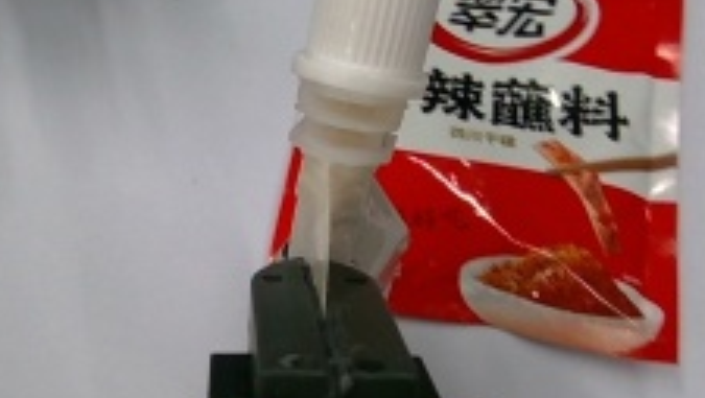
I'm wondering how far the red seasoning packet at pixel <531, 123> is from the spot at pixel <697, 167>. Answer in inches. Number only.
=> 2.9
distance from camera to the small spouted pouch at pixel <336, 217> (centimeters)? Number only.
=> 12.6
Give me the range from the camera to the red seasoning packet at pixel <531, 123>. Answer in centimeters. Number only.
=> 30.2
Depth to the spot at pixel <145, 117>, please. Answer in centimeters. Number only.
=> 30.0
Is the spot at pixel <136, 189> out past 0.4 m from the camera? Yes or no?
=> no
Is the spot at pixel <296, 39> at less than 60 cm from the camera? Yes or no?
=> yes
